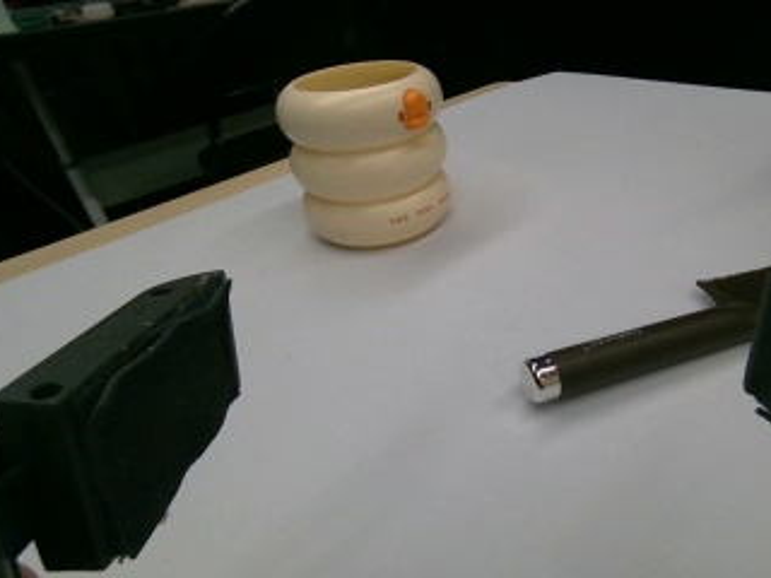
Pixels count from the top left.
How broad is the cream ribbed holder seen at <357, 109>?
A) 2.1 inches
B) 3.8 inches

B)

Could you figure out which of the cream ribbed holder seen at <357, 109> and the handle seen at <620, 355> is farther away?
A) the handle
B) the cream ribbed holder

B)

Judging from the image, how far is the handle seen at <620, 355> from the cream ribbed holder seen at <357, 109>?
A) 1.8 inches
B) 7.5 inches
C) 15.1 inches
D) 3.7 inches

B)

